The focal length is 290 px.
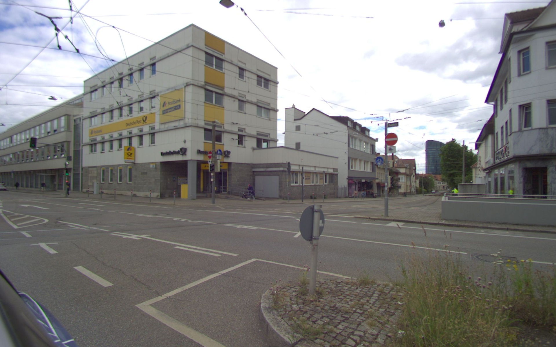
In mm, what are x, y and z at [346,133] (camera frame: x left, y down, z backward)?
(-11868, -6128, -47054)

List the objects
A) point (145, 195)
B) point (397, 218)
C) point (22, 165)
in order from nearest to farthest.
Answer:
point (397, 218) < point (145, 195) < point (22, 165)

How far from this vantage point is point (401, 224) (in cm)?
1119

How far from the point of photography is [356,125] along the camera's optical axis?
53582mm

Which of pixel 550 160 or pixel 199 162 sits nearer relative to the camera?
pixel 550 160

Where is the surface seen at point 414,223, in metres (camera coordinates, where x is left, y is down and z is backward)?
(-5.75, 2.00, -11.77)

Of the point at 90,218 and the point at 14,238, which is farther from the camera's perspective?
the point at 90,218

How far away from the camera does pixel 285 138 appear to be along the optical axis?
5313 centimetres

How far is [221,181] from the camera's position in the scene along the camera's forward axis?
33.8m

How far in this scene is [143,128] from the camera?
98.4ft

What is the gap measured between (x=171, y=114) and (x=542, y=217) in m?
26.0

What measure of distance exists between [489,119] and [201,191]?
1344 inches

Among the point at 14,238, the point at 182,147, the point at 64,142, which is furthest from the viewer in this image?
the point at 64,142

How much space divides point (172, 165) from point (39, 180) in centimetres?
4341

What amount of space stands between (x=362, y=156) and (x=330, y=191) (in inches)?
681

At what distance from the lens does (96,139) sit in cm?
3738

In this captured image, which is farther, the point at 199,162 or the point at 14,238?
the point at 199,162

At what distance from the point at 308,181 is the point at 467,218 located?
22841 mm

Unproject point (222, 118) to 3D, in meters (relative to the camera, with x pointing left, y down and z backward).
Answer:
(4.91, -5.04, -27.73)

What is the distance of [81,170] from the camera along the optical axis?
42.4m

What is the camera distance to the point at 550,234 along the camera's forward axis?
904 centimetres

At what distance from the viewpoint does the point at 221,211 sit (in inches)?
627

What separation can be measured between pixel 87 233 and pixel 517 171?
2201 cm
